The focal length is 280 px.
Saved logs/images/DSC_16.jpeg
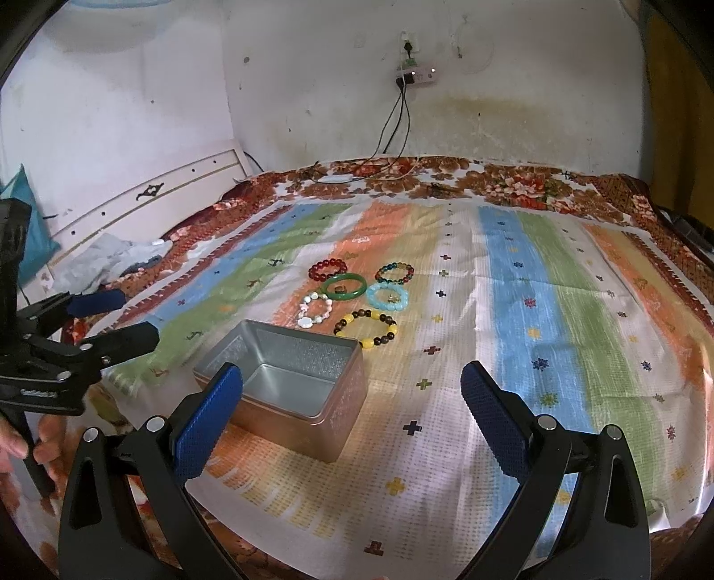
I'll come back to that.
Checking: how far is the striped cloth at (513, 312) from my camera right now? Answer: approx. 13.4 inches
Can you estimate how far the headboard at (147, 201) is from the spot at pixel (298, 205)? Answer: approx. 25.1 inches
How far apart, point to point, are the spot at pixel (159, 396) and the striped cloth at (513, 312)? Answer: approx. 19.1 inches
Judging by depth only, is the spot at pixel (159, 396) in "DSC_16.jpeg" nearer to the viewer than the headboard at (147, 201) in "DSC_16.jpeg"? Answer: yes
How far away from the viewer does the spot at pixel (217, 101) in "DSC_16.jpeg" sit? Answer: approx. 41.7 inches
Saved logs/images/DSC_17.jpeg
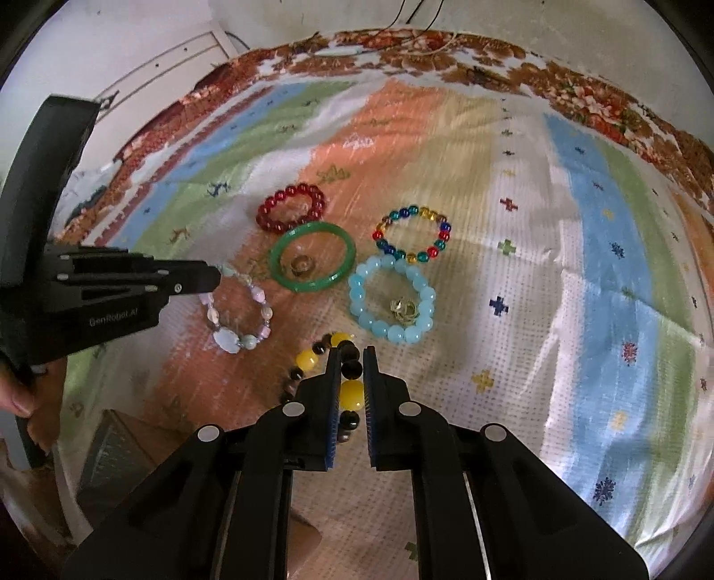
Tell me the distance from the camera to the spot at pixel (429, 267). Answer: approx. 8.2 inches
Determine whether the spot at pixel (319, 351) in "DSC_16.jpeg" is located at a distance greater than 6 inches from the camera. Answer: yes
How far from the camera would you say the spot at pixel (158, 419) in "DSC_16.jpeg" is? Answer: approx. 2.5 inches
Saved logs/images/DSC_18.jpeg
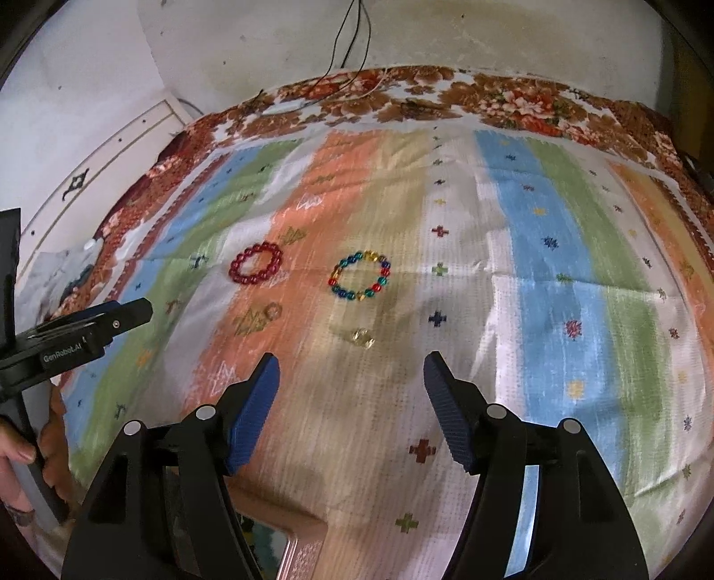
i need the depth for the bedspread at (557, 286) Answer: approx. 9.0 inches
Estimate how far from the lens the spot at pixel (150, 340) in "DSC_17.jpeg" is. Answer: approx. 7.8 inches
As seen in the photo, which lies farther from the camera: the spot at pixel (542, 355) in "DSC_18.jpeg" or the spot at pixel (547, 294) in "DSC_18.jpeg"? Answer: the spot at pixel (547, 294) in "DSC_18.jpeg"
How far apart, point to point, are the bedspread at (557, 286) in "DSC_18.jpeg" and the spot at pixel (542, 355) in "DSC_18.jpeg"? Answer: approx. 3.3 inches
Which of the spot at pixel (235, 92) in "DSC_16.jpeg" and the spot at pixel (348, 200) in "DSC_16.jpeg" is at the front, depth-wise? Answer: the spot at pixel (348, 200) in "DSC_16.jpeg"
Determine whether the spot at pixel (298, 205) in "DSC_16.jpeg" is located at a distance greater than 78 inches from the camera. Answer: no
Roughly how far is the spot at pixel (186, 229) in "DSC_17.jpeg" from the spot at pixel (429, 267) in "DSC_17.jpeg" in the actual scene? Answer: approx. 10.6 inches
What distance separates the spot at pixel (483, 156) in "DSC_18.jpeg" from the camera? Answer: approx. 15.6 inches
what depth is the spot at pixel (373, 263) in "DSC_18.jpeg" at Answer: approx. 11.5 inches
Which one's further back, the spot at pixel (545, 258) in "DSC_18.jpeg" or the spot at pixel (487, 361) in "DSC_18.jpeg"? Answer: the spot at pixel (545, 258) in "DSC_18.jpeg"
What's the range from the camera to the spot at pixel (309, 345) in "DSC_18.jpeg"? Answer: approx. 9.8 inches
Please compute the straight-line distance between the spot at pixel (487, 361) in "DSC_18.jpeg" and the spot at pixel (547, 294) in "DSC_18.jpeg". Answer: approx. 4.0 inches
